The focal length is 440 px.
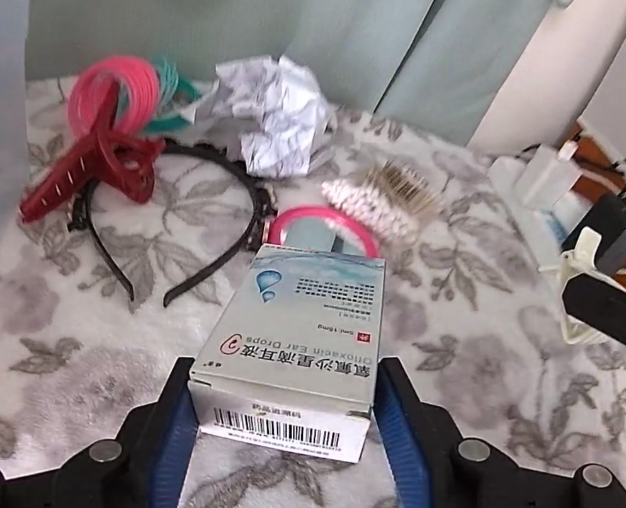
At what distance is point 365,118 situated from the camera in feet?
1.32

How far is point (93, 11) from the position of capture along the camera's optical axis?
0.970 ft

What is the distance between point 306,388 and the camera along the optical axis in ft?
0.33

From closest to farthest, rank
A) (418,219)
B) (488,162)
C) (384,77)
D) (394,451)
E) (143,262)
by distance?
1. (394,451)
2. (143,262)
3. (418,219)
4. (384,77)
5. (488,162)

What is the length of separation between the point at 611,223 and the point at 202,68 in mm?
363

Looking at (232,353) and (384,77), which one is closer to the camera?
(232,353)

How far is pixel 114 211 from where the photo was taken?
252 mm

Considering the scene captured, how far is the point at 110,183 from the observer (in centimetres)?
25.2

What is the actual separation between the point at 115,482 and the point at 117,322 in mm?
148

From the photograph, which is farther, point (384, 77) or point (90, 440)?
point (384, 77)

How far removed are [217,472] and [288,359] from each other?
0.310 ft

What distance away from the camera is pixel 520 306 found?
30.0 cm

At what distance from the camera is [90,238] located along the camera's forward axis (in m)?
0.23

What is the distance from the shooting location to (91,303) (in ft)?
0.67

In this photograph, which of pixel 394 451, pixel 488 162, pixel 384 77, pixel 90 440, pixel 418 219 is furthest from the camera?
pixel 488 162

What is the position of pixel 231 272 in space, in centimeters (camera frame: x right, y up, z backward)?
(-4.6, -1.0, -24.7)

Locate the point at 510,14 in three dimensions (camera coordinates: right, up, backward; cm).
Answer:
(18.0, 21.2, -31.8)

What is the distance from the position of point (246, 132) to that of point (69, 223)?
6.01 inches

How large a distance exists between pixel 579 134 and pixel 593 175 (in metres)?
0.08

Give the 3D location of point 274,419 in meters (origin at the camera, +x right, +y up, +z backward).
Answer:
(-0.009, -0.041, -0.103)

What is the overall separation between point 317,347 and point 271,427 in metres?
0.03

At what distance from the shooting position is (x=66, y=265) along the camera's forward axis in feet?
0.70
